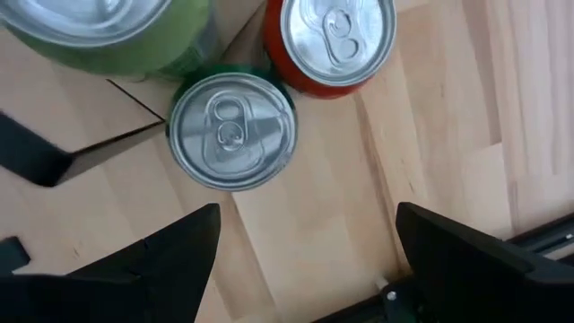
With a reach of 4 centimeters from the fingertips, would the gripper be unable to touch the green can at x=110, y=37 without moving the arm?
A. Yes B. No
A.
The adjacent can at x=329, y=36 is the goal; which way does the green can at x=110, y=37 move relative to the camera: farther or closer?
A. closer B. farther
B.
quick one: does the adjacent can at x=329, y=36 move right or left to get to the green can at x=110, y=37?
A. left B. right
A.
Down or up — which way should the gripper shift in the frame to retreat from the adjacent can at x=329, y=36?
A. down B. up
A.
